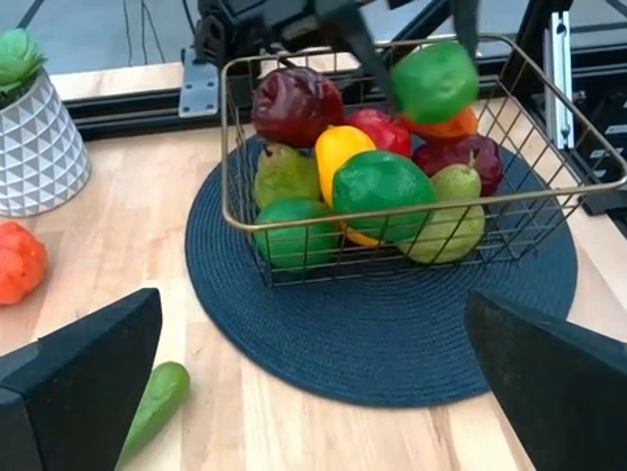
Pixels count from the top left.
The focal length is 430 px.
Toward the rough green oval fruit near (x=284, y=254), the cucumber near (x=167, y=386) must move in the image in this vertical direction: up.
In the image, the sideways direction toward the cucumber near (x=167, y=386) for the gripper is left.
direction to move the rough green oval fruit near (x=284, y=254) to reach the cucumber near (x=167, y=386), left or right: left
